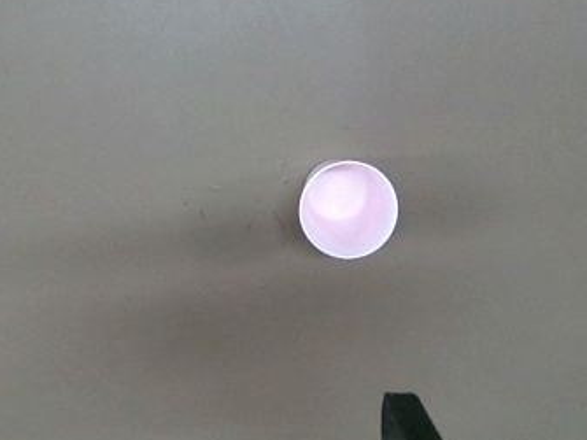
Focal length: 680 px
Input: The pink cup is to the right of the end effector, true? Answer yes or no.
Output: Yes
Input: how far forward must the claw go to be level with the pink cup
Use cm. Round it. Don't use digits.
Output: Forty-three centimetres
